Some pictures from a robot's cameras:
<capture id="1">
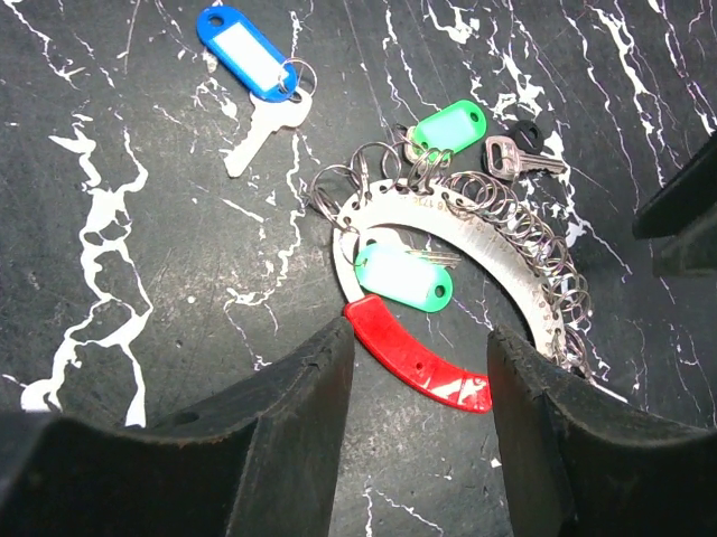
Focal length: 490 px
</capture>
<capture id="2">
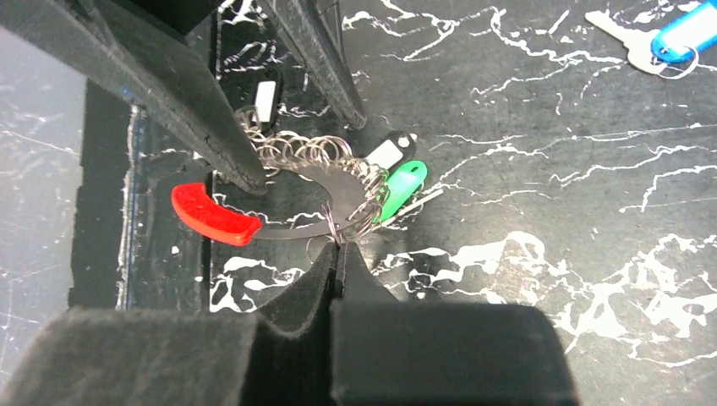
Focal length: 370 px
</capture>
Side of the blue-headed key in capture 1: left.
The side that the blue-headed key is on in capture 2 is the right.
